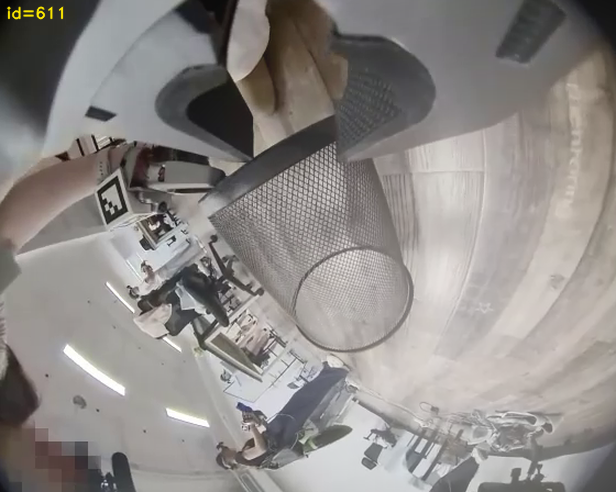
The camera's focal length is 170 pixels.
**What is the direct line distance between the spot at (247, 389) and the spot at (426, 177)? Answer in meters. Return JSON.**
{"result_m": 5.74}

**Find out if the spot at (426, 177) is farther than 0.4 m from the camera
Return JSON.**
{"result": false}

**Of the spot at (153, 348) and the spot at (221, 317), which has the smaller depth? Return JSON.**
{"result": "spot at (221, 317)"}

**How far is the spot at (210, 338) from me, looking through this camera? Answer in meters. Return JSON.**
{"result_m": 1.29}

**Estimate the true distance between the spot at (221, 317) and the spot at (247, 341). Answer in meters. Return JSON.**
{"result_m": 2.84}

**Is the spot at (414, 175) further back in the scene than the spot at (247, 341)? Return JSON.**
{"result": false}

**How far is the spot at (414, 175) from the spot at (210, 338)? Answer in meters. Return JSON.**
{"result_m": 1.80}

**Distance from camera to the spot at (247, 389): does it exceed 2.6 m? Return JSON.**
{"result": true}

